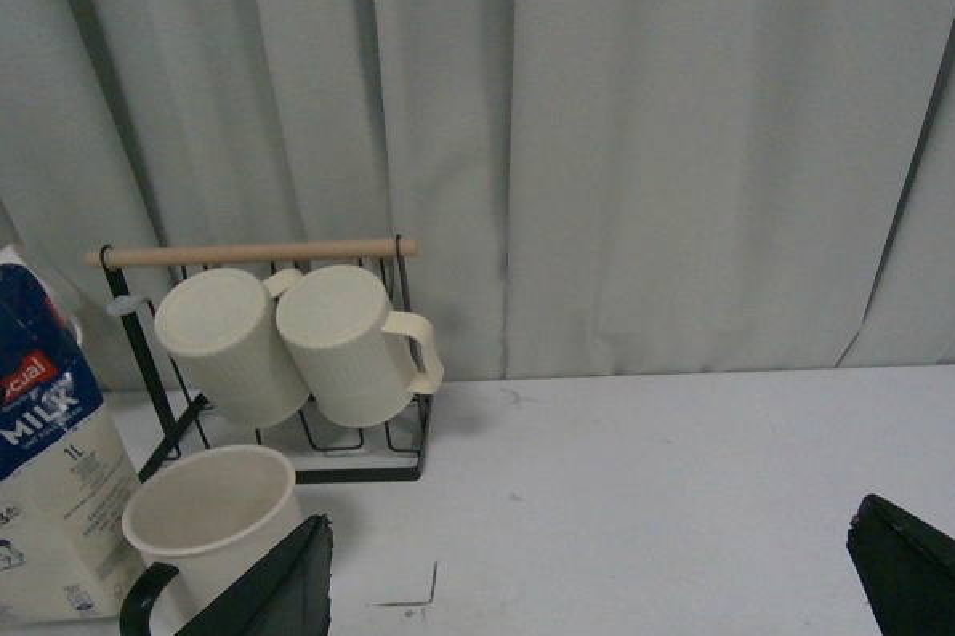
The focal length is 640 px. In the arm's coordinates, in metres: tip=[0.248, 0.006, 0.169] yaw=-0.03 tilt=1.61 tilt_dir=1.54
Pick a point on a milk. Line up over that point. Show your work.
Milk: pixel (48, 466)
Where the gripper would land: below the image
Offset right in the image ≈ -0.258 m
Offset up in the image ≈ 0.193 m
Image right, in the arm's axes = (cos(yaw), sin(yaw)) = (cos(-0.03), sin(-0.03)) = (1.000, -0.030)
Image up, in the arm's axes = (-sin(yaw), cos(yaw)) = (0.030, 1.000)
Move = offset right * image right + offset up * image up = -0.258 * (1.000, -0.030) + 0.193 * (0.030, 1.000) = (-0.252, 0.201) m
New position = tip + move = (0.248, 0.006) + (-0.252, 0.201) = (-0.004, 0.207) m
Distance to move = sqrt((-0.252)^2 + 0.201^2) = 0.322 m
Lined up before the move (within 0.02 m)? 0.322 >= 0.02, so no
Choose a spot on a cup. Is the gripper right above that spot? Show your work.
Cup: pixel (210, 515)
Where the gripper would land: below the image
Offset right in the image ≈ -0.215 m
Offset up in the image ≈ 0.248 m
Image right, in the arm's axes = (cos(yaw), sin(yaw)) = (cos(-0.03), sin(-0.03)) = (1.000, -0.030)
Image up, in the arm's axes = (-sin(yaw), cos(yaw)) = (0.030, 1.000)
Move = offset right * image right + offset up * image up = -0.215 * (1.000, -0.030) + 0.248 * (0.030, 1.000) = (-0.208, 0.254) m
New position = tip + move = (0.248, 0.006) + (-0.208, 0.254) = (0.040, 0.260) m
Distance to move = sqrt((-0.208)^2 + 0.254^2) = 0.328 m
Lined up (within 0.02 m)? 0.328 >= 0.02, so no
